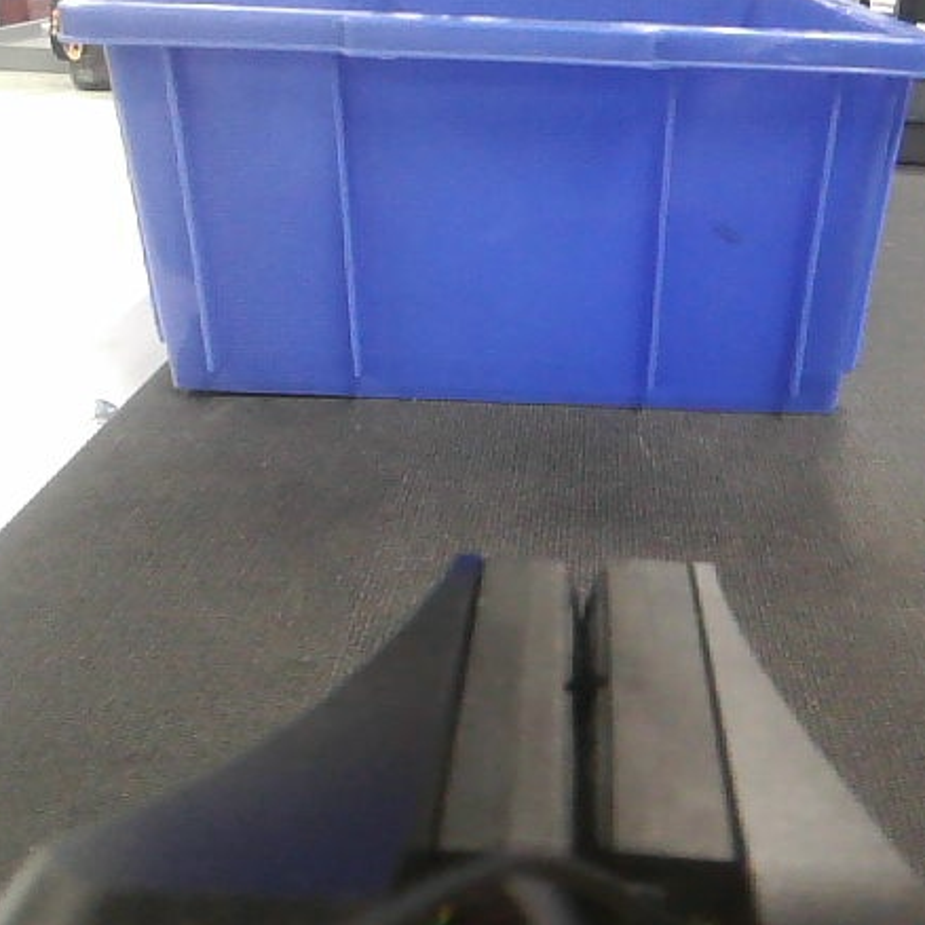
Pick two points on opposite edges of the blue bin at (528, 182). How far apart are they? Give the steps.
Physical size ≈ 32.3 cm
Edges: (130, 169), (890, 195)
Size in the image = √((890 - 130)² + (195 - 169)²) = 760 px
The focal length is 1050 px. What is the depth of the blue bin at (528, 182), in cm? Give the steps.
Depth = focal length · physical size / size in the image = 1050 · 32.3 / 760 = 44.6 cm
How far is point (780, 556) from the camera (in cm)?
38.1
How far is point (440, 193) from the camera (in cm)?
44.6
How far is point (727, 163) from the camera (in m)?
0.437
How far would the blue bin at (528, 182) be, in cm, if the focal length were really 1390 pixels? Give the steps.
Depth = focal length · physical size / size in the image = 1390 · 32.3 / 760 = 59.1 cm
